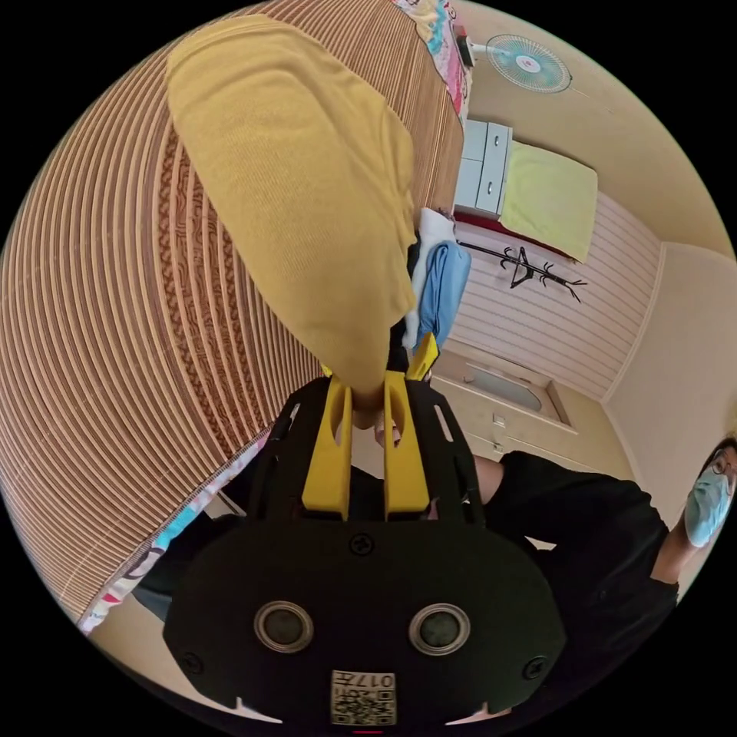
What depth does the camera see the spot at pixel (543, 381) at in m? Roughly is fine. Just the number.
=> 2.4
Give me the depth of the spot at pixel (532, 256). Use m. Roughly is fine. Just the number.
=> 1.7
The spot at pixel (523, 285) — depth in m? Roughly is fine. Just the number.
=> 2.0
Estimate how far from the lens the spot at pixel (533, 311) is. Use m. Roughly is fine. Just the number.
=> 2.1
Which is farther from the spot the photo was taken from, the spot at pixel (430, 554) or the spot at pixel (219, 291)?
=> spot at pixel (219, 291)
